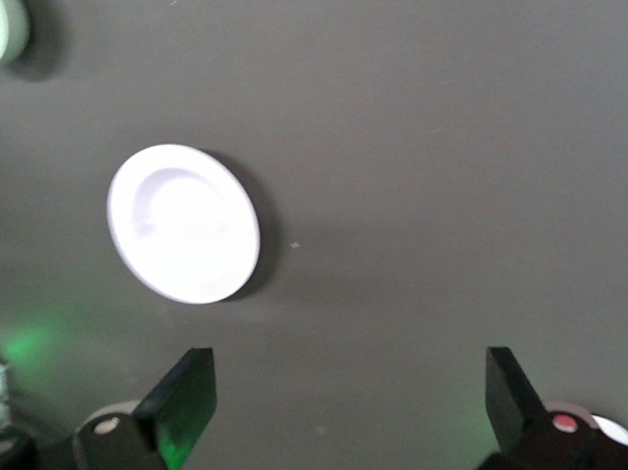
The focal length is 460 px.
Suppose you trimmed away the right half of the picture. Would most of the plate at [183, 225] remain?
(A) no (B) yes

B

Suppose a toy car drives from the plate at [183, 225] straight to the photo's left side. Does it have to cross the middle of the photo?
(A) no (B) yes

A

